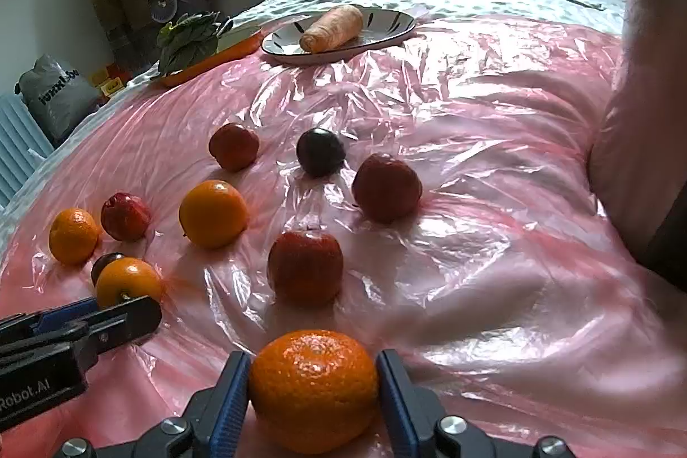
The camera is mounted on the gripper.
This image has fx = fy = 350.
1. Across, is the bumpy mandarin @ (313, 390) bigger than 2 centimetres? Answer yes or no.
Yes.
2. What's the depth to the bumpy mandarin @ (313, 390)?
9.7 centimetres.
